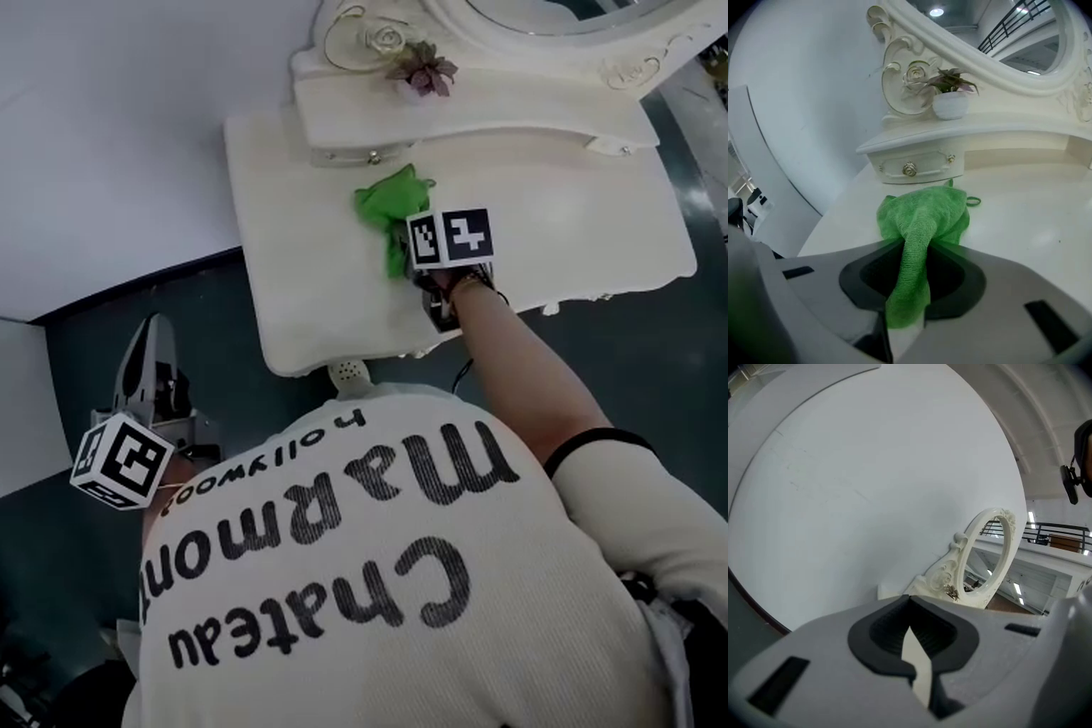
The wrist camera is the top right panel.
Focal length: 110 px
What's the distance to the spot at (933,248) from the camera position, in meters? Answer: 0.081 m
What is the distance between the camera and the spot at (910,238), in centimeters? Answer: 9.4 cm
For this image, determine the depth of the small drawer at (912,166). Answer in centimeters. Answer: 16.8 cm
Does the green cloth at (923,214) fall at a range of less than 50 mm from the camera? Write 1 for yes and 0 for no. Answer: 0
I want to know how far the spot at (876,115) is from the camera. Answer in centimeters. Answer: 27.9 cm
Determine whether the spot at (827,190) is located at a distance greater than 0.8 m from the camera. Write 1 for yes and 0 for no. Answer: 0
